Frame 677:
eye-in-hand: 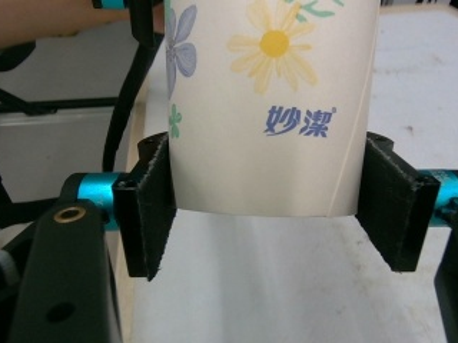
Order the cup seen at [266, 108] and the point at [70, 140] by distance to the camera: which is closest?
the cup seen at [266, 108]

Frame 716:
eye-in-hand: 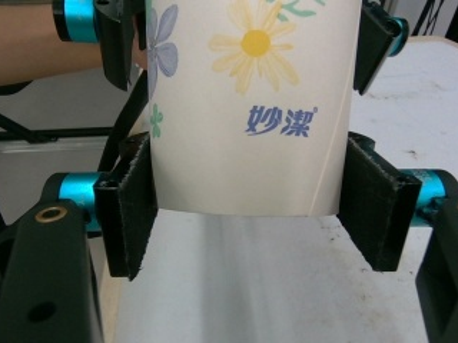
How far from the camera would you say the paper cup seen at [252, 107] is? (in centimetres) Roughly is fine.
7 centimeters

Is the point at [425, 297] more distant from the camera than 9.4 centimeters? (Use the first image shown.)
yes

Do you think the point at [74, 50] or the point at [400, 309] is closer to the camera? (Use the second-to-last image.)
the point at [400, 309]

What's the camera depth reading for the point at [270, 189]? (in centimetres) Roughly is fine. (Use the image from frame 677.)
7 centimeters

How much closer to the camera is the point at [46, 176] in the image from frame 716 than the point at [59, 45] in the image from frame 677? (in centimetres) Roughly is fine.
80 centimeters

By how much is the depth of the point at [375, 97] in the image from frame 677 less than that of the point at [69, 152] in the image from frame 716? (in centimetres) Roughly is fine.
107 centimeters

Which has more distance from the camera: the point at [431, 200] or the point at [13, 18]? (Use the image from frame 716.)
the point at [13, 18]

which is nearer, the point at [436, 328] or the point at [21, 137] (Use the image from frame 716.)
the point at [436, 328]

